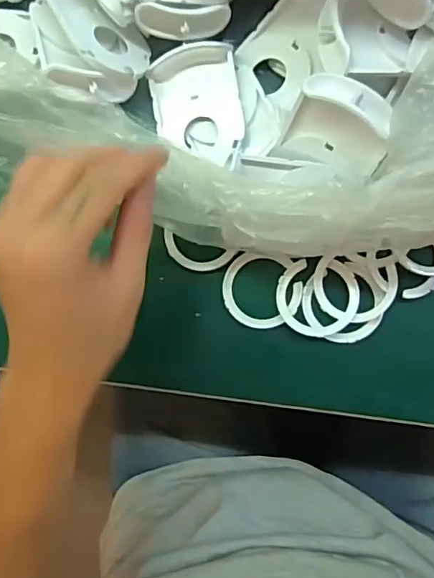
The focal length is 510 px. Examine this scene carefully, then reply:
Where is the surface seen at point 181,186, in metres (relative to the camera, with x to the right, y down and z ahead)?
(-0.019, -0.056, 0.283)

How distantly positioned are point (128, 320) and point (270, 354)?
0.108 metres

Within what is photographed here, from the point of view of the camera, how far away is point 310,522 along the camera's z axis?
0.451m

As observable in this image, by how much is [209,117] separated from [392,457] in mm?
376

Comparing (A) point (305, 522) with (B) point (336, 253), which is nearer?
(B) point (336, 253)

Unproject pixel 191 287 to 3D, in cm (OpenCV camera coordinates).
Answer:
(-1.7, -0.1, 33.9)

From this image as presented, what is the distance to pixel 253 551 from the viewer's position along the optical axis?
42.1 centimetres

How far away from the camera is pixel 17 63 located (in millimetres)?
310

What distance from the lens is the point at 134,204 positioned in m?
0.249

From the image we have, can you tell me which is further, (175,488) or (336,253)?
(175,488)

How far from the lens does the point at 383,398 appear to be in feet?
1.046

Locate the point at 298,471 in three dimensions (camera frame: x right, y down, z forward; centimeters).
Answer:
(7.8, 17.4, 47.9)

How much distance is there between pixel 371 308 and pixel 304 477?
0.224m

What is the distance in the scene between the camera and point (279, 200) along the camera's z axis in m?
0.267

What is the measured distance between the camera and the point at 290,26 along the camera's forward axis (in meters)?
0.335

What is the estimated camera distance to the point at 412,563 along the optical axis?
1.399 feet

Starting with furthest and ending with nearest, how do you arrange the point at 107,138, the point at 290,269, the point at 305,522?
the point at 305,522 > the point at 290,269 > the point at 107,138

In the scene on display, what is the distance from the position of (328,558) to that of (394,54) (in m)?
0.369

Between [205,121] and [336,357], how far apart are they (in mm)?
174

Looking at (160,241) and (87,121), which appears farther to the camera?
(160,241)

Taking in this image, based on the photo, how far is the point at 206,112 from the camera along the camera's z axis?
1.097 ft

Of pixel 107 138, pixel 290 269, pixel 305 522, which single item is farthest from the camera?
pixel 305 522

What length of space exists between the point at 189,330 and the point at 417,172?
6.59 inches
